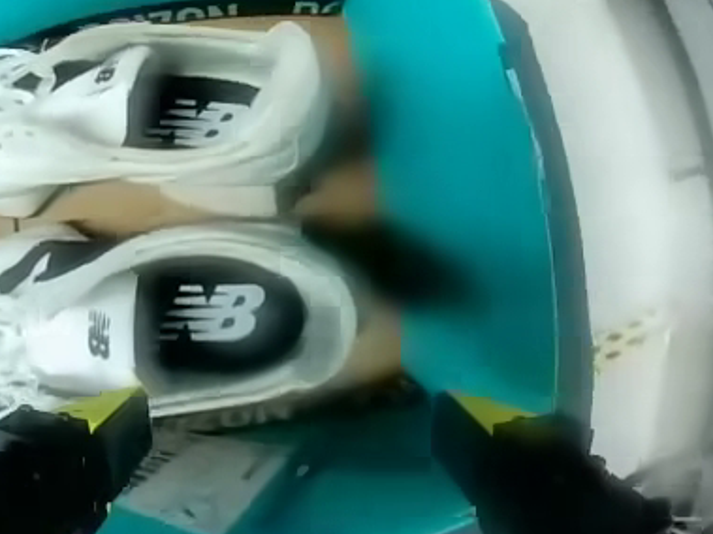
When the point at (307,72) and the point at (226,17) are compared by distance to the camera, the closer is the point at (307,72).
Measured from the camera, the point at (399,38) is 7 inches away.
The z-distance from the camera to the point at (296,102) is 5 inches.
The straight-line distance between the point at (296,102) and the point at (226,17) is 6 inches.
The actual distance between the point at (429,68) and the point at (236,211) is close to 5 inches.
